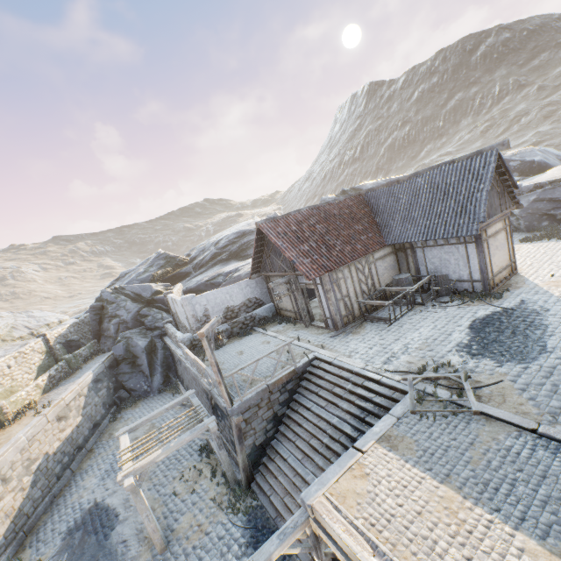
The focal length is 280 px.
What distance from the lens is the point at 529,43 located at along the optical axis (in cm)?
7331

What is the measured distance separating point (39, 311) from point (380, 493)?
35.7 m

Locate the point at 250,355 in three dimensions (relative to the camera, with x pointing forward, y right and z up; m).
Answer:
(13.74, -1.48, -3.67)

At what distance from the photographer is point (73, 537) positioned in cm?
1067

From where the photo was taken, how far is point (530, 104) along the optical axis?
60125 mm

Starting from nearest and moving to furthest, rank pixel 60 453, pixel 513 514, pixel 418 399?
pixel 513 514 < pixel 418 399 < pixel 60 453

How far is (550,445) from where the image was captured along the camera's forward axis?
5.53m

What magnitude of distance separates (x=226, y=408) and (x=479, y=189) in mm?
13240

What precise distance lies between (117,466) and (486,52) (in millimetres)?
118733

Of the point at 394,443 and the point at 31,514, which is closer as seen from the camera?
the point at 394,443

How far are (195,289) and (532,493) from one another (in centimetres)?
2444

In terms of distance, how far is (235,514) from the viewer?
9.64 meters

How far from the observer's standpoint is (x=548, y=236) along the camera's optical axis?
17.3 m

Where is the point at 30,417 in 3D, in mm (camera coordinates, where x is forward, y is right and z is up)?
(14422, -12867, -7053)

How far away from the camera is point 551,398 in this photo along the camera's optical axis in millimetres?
6500

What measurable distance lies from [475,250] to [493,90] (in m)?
90.7

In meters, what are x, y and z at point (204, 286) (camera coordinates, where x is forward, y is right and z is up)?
(25.39, -6.86, -0.52)

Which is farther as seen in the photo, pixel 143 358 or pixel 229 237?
pixel 229 237

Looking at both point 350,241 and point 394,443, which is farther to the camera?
point 350,241

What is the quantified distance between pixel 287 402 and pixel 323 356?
2.33 metres

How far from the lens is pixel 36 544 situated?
35.6ft

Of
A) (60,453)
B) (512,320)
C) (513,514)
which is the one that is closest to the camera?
(513,514)

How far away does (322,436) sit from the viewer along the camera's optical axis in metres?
9.35
